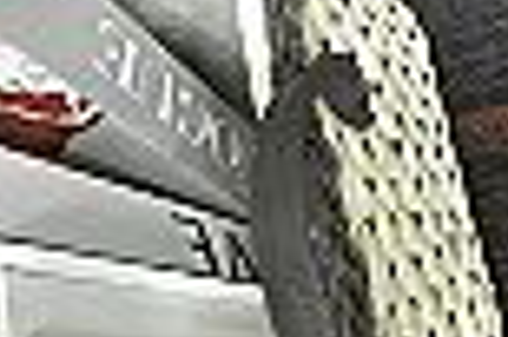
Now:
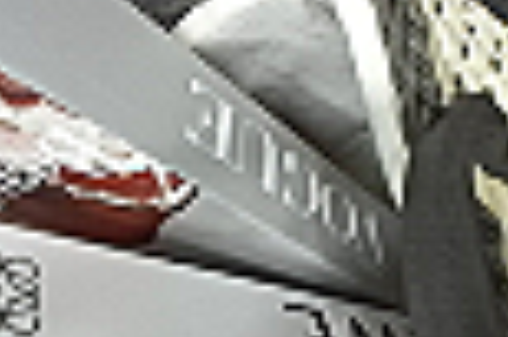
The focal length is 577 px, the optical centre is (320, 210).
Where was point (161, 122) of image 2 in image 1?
[75, 53]
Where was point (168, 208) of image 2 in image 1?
[75, 126]
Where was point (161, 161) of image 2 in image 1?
[75, 88]
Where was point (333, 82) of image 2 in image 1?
[228, 30]
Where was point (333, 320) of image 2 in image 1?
[212, 231]
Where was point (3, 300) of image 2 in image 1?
out of view
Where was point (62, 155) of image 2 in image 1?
out of view
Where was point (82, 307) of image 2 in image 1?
out of view
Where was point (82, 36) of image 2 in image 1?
out of view
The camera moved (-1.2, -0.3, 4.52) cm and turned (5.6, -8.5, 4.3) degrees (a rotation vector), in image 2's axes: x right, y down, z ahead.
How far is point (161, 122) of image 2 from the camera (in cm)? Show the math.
Same point in image 1: (75, 53)
Lens distortion: small
Without the rotation = (75, 53) rotated by (-5.6, 8.5, -4.3) degrees = (166, 133)
Shift in y = 133 − 122 = 11 px
Pixels from centre = 133 − 210 = -77 px
Depth = (focal length × move down − pixels from centre × move ahead) / shift = (577 × (-0.3) − (-77) × 4.52) / 11 = (-173.1 − (-348.04)) / 11 = 174.94 / 11 = 15.9 cm
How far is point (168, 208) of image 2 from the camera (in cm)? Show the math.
Same point in image 1: (75, 126)
Lens distortion: small
Without the rotation = (75, 126) rotated by (-5.6, 8.5, -4.3) degrees = (169, 200)
Shift in y = 200 − 208 = -8 px, too small to triangulate
Depth by eye ≈ 17.3 cm
